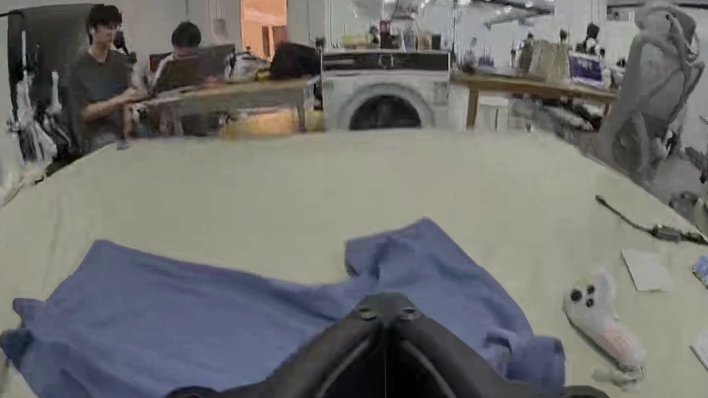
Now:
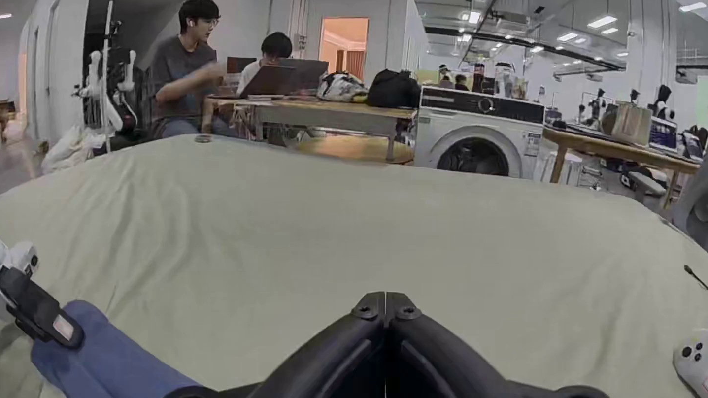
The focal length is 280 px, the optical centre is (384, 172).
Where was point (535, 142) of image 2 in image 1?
[443, 90]
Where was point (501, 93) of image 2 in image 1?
[405, 47]
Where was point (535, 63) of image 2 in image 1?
[464, 15]
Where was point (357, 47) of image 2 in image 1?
[279, 21]
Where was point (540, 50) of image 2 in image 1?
[468, 1]
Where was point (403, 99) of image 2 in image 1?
[303, 68]
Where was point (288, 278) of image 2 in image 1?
[172, 254]
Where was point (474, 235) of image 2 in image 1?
[349, 190]
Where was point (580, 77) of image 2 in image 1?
[511, 24]
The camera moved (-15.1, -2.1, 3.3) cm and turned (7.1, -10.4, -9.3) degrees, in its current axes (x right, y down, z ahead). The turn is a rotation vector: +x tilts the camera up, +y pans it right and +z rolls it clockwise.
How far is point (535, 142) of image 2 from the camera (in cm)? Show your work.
In image 1: (443, 90)
Lens distortion: too large to triangulate
Depth: about 116.0 cm
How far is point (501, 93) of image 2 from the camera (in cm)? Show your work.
In image 1: (405, 47)
Lens distortion: too large to triangulate
Depth: about 122.6 cm
